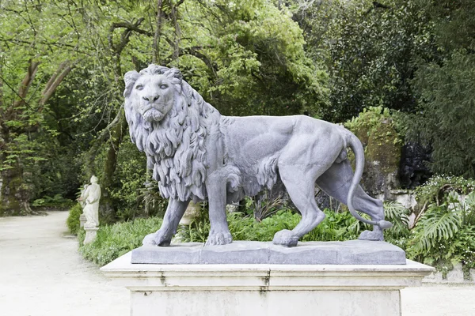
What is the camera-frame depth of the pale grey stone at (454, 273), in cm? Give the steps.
Edge pixels: (457, 263), (456, 283)
Real span parallel to the image plane ≈ 29.4 cm
Apparent span = sqrt((457 - 456)^2 + (283 - 263)^2) = 20 px
Focal length ≈ 450 px
Distance = focal length * real span / apparent span = 450 * 29.4 / 20 = 661.5 cm
